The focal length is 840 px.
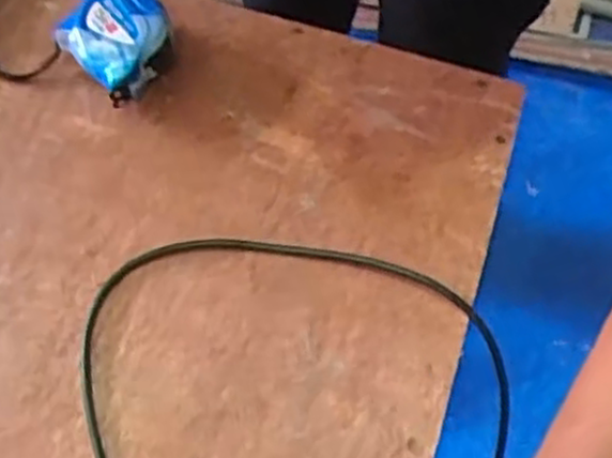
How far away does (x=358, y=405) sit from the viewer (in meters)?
0.552

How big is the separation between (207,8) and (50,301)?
270 millimetres

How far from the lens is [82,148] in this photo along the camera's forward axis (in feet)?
2.074

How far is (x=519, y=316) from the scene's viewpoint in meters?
1.330

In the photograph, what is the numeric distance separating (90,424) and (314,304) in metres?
0.171

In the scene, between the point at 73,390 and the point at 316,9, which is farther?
the point at 316,9

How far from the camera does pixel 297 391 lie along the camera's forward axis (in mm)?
559

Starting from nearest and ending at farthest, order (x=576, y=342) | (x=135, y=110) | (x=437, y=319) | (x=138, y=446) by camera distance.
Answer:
(x=138, y=446) < (x=437, y=319) < (x=135, y=110) < (x=576, y=342)

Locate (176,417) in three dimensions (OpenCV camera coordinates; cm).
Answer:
(-8.5, 12.3, 54.2)

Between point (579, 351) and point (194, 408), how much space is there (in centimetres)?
96.7

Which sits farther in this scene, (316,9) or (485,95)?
(316,9)

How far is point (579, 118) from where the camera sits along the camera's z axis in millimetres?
1548

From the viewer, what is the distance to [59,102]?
2.128 ft

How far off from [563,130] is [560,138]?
0.021 meters

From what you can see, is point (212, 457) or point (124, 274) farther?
point (124, 274)

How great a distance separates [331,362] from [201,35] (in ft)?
0.949

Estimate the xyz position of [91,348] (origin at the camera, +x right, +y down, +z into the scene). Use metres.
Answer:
(-0.148, 0.082, 0.573)

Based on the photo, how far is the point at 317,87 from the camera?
67.1cm

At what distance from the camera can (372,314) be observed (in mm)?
585

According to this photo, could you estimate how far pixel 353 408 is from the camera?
55.2 centimetres

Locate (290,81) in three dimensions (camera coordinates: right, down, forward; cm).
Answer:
(-1.3, -11.8, 67.6)

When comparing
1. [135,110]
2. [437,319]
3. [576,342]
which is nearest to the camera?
[437,319]

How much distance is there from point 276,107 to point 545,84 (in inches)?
40.53
